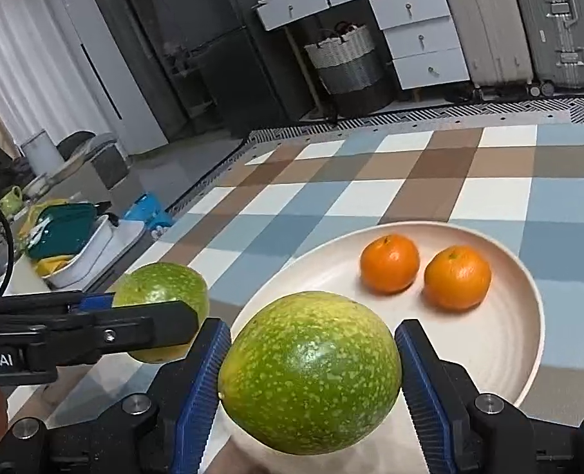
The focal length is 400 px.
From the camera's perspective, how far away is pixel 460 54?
149.8cm

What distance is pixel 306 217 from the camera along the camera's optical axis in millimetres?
410

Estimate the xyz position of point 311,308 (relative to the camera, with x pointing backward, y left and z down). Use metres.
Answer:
(-0.104, -0.005, 0.019)

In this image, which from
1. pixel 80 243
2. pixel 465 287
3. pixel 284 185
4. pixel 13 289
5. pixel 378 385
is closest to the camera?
pixel 378 385

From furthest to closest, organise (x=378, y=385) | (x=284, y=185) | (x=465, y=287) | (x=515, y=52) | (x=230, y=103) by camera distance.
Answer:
(x=230, y=103) > (x=515, y=52) > (x=284, y=185) > (x=465, y=287) > (x=378, y=385)

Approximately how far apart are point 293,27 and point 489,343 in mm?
2175

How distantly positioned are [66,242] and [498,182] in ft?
2.806

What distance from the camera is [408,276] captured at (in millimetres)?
254

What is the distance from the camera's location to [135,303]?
0.170 m

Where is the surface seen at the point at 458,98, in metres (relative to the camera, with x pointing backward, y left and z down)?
(-1.653, -0.772, -0.652)

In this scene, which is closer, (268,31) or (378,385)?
(378,385)

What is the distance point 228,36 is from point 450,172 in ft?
6.714

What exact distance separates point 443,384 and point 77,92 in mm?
3928

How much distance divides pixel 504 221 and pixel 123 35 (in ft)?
10.290

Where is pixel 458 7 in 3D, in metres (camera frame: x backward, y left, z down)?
(-1.347, -0.686, -0.966)

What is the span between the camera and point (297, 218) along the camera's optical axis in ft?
1.373

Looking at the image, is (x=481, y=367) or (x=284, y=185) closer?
(x=481, y=367)

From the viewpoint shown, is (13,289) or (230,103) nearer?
(13,289)

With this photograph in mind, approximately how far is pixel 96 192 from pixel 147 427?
149.4 centimetres

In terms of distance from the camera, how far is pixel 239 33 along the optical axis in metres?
1.982

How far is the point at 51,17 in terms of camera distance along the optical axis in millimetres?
2763

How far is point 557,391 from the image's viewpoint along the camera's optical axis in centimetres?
16.0

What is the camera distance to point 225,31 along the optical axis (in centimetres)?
201.5
